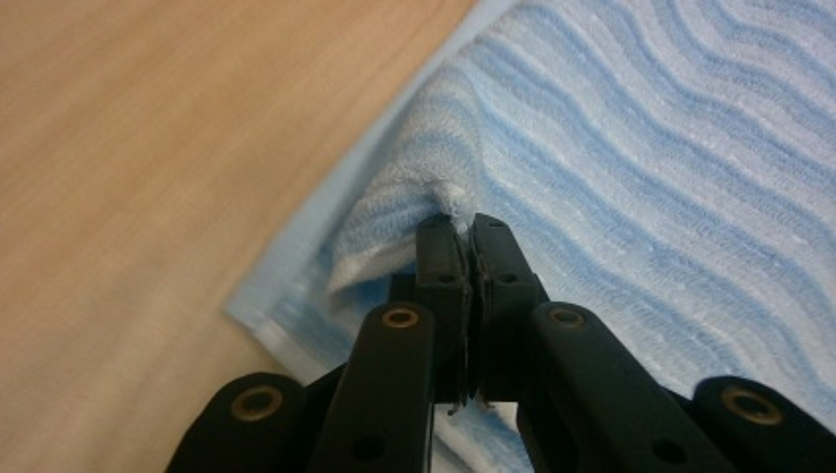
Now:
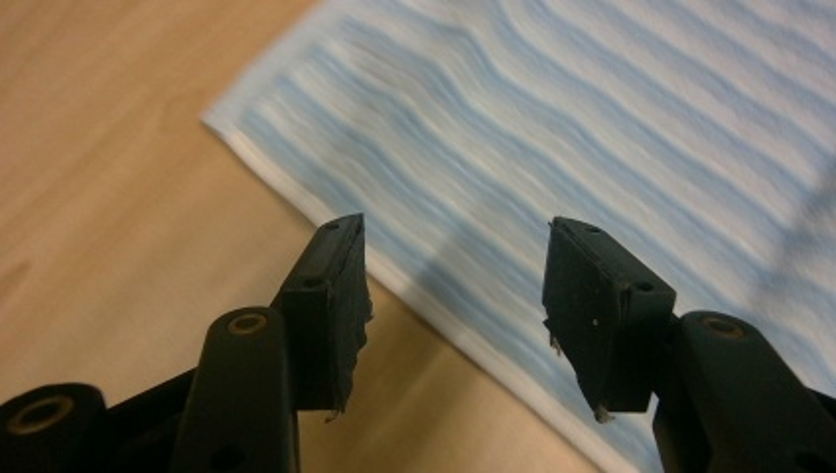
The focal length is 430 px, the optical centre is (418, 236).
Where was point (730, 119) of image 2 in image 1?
out of view
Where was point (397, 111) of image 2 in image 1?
out of view
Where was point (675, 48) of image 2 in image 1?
out of view
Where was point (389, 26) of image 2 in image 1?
out of view
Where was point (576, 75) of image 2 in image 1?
out of view
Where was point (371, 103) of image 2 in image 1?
out of view
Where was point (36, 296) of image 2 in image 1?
out of view
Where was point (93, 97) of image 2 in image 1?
out of view
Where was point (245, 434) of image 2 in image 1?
on the gripper
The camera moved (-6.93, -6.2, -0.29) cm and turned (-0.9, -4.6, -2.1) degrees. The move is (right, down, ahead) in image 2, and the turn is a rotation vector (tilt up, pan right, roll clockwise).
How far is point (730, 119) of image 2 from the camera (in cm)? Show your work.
Match in image 1: out of view, so can't triangulate
Depth by eye ≈ 16.8 cm
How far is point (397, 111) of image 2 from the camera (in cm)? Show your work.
Match in image 1: out of view, so can't triangulate
Depth by eye ≈ 16.7 cm
